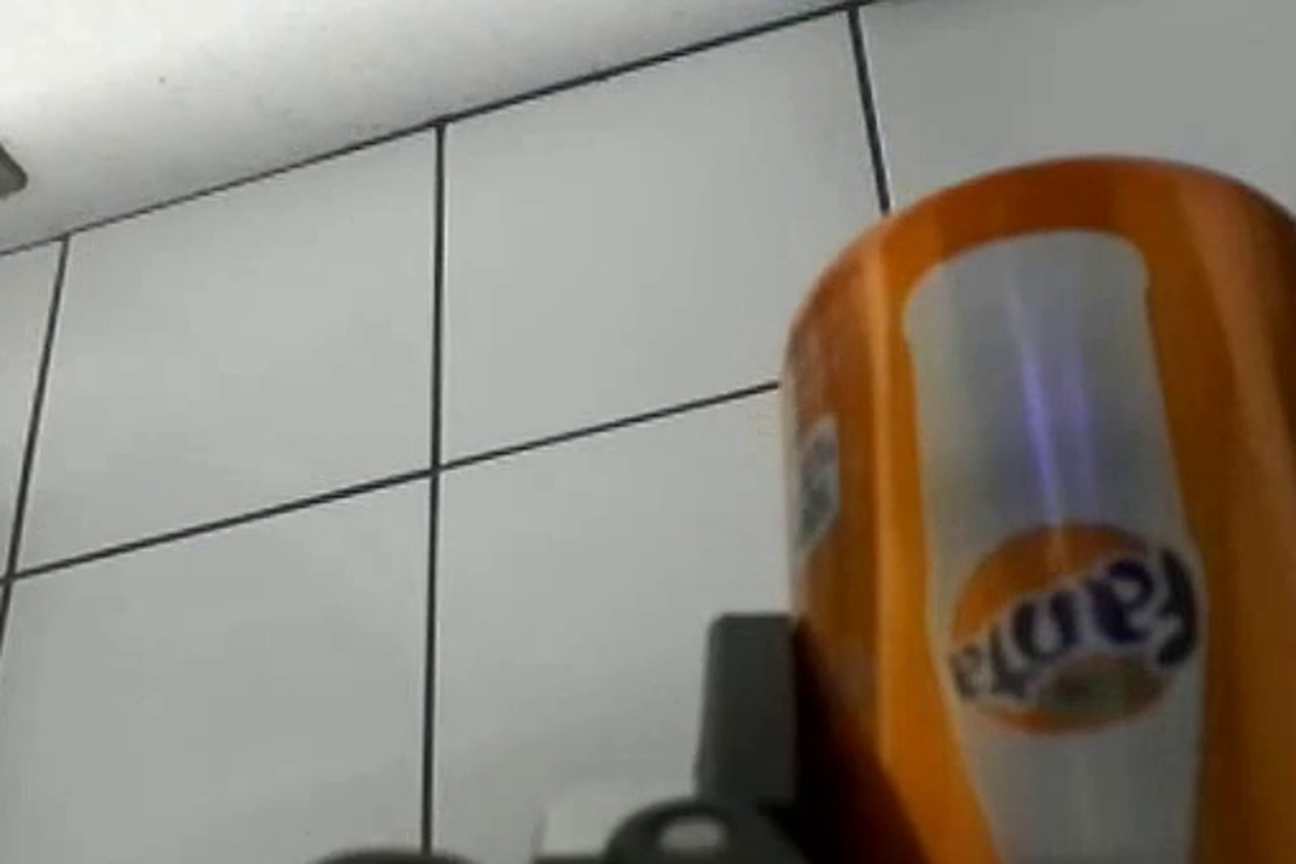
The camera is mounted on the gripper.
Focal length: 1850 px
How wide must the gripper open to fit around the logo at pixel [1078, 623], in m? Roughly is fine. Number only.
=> 0.02
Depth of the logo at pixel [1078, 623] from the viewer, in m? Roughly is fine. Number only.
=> 0.14
